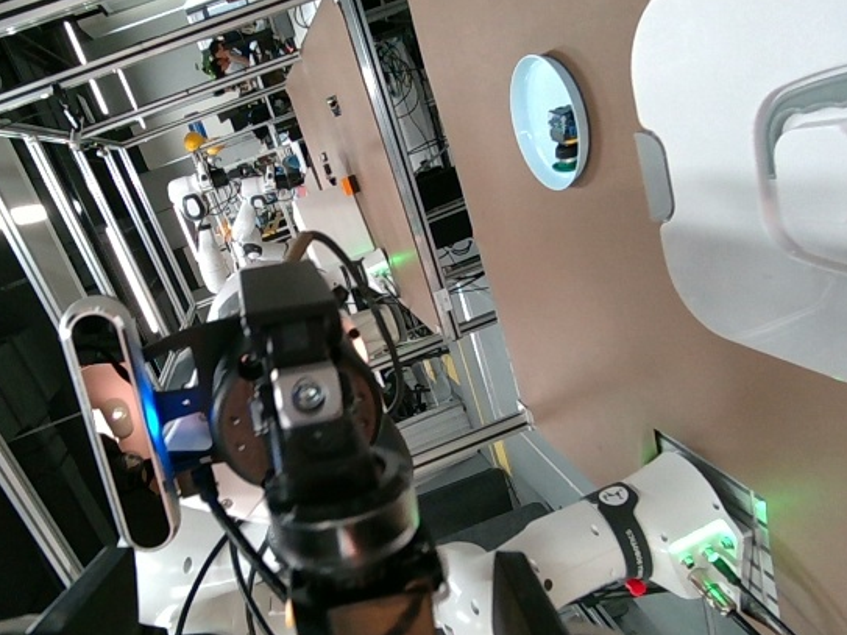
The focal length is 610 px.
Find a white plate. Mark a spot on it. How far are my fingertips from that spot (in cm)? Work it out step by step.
Where the fingertips would meet: pixel (319, 563), depth ≈ 16.4 cm
White plate: pixel (545, 88), depth ≈ 77.9 cm
Forward = object depth - fingertip depth = 77.9 - 16.4 = 61.5 cm
Right of the fingertips ≈ 25.2 cm
Down from the fingertips ≈ -39.2 cm
Straight-line distance = √(forward² + right² + down²) = √(61.5² + 25.2² + (-39.2)²) = 77.2 cm
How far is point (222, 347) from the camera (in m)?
0.27
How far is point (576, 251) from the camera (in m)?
0.91
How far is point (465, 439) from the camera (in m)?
1.53
